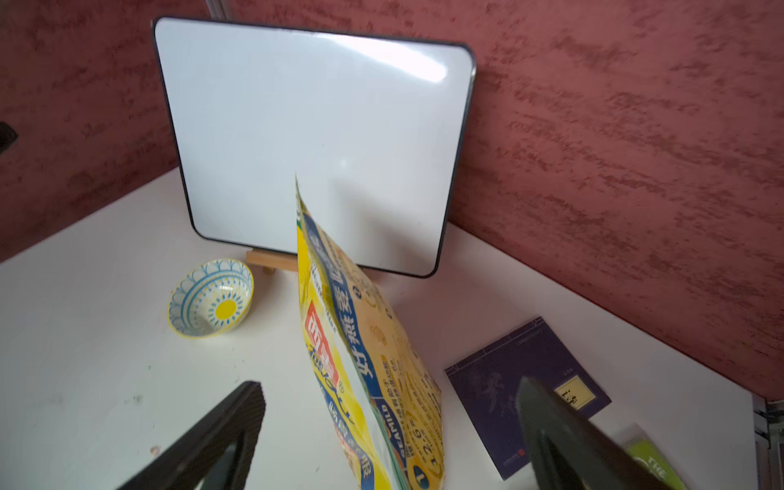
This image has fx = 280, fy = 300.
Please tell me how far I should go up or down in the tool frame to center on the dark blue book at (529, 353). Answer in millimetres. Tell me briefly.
Shift 241 millimeters down.
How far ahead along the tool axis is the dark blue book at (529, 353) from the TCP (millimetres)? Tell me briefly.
Roughly 241 millimeters ahead of the tips.
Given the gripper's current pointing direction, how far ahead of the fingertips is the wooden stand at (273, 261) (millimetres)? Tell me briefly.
Close to 324 millimeters.
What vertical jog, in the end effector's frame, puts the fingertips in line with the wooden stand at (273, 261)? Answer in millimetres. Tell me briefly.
Go 142 millimeters down.
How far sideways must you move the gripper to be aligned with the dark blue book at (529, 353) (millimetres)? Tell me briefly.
Around 212 millimeters to the right.
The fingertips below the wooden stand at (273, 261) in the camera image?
Yes.
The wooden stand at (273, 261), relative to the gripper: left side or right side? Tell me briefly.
Confirmed: left.
